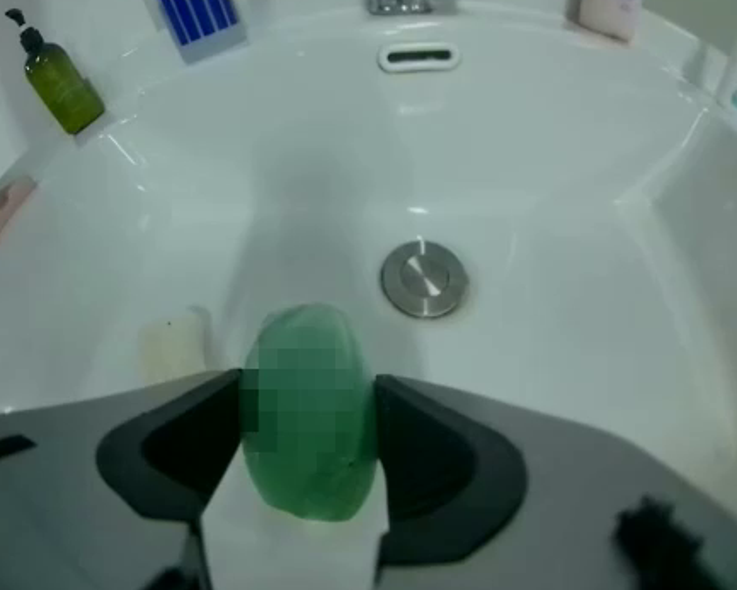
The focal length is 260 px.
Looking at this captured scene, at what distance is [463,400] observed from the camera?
78 millimetres

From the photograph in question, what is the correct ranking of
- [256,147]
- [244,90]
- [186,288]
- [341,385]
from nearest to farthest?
[341,385] < [244,90] < [256,147] < [186,288]

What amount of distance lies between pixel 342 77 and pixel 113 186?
0.764 ft

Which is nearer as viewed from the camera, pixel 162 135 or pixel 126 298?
pixel 162 135

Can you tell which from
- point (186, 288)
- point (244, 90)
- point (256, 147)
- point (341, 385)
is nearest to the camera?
point (341, 385)

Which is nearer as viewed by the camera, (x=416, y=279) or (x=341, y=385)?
(x=341, y=385)

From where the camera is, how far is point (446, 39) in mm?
116

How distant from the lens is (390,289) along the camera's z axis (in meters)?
0.192

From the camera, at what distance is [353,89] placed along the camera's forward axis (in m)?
0.141

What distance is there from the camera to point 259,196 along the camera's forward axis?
0.202 meters

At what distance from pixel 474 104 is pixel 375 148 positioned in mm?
79

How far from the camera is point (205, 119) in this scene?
0.145m

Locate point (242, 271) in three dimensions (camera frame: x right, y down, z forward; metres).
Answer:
(-0.106, -0.018, 0.198)

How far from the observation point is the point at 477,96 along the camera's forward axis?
0.144 metres

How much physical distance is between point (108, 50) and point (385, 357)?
471 mm

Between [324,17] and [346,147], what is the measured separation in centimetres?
12.3

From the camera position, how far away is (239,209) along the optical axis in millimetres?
210

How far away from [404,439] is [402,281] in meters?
0.127

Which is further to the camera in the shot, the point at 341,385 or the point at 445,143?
the point at 445,143

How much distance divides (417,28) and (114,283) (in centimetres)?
33.1

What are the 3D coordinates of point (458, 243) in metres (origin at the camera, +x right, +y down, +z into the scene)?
(0.072, -0.039, 0.201)

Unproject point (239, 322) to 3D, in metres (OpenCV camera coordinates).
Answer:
(-0.099, 0.024, 0.183)

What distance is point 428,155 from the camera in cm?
17.8
